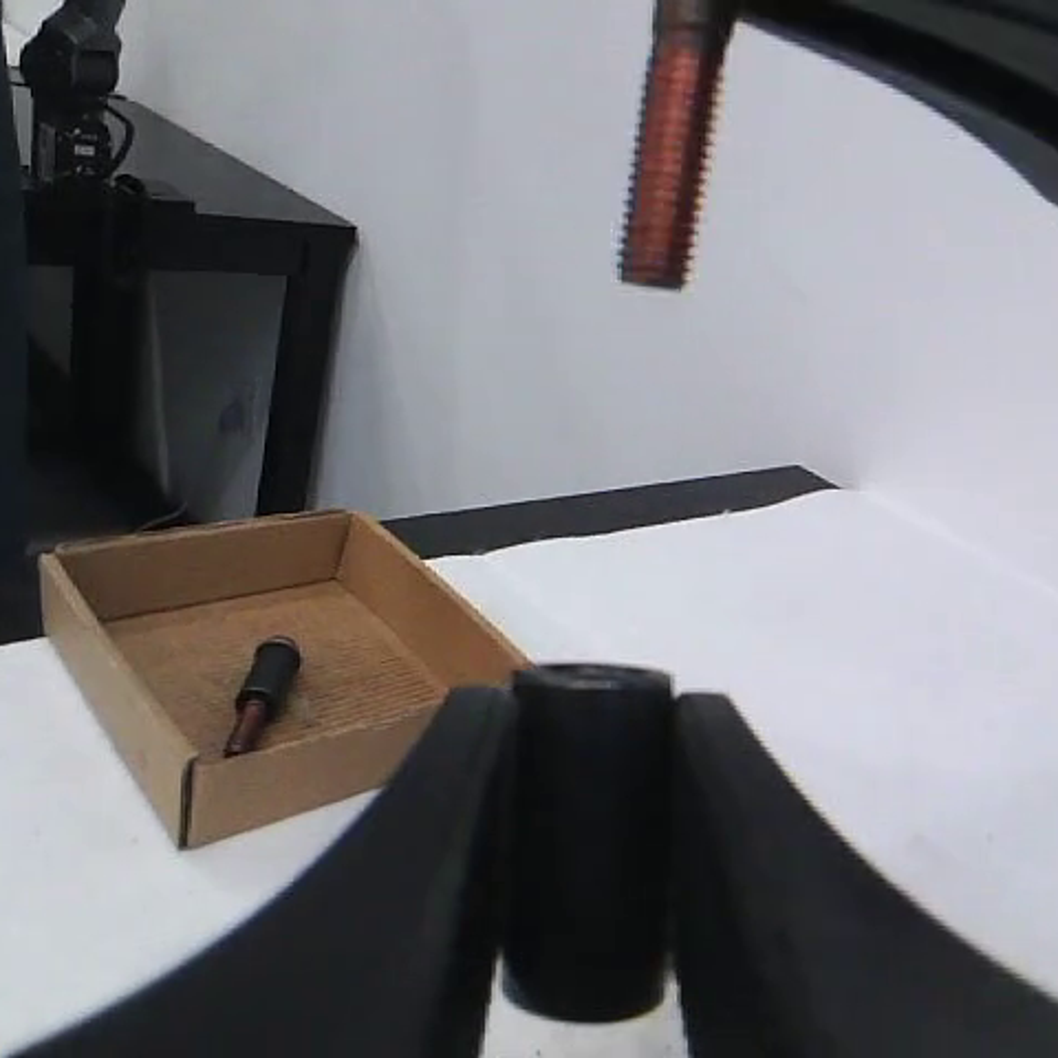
**Question:** Find the true width of the cardboard box.
1: 43.0 cm
2: 26.1 cm
3: 15.9 cm
**Answer:** 3

**Question:** Of the two, the cardboard box and the black sleeve, which one is farther back?
1: the black sleeve
2: the cardboard box
**Answer:** 2

